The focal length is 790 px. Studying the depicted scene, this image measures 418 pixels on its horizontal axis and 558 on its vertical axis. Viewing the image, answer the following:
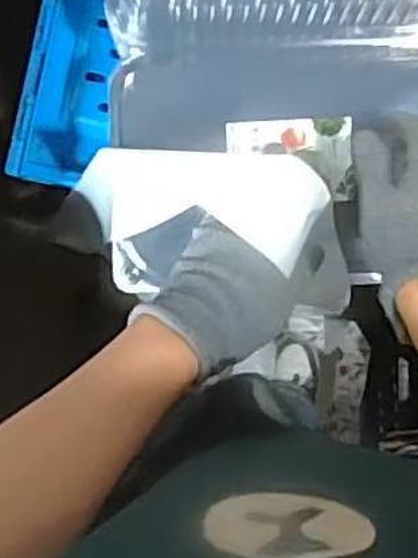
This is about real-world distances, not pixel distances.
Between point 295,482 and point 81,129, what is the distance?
1.348ft

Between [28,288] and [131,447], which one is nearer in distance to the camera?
[131,447]

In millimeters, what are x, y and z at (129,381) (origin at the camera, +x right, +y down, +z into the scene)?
(-44, 56, 449)

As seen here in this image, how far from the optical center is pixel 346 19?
1.833 ft

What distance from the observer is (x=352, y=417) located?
128.9cm

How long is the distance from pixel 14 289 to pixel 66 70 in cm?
71.2

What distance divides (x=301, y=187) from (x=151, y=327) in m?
0.13

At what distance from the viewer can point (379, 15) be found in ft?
1.82

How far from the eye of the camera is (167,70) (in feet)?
1.92

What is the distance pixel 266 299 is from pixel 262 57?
20.2 centimetres

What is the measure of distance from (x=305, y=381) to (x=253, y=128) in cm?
76.7

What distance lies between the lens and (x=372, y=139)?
519 mm

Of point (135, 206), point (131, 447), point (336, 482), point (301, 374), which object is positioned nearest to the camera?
point (336, 482)

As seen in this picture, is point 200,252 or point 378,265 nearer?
point 378,265

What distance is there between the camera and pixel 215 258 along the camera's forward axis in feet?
1.68

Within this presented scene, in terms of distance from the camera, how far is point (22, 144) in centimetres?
66.3

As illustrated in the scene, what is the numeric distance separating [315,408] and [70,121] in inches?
29.70

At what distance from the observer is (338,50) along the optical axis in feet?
1.93

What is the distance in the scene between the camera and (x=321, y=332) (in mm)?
1103

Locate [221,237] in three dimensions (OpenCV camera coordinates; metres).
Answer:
(0.008, -0.027, 0.517)

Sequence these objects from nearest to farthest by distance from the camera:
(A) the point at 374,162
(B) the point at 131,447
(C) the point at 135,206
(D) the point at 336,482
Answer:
(D) the point at 336,482 → (B) the point at 131,447 → (A) the point at 374,162 → (C) the point at 135,206

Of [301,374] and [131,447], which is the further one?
[301,374]

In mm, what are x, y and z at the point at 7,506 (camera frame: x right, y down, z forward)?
(-92, 103, 377)
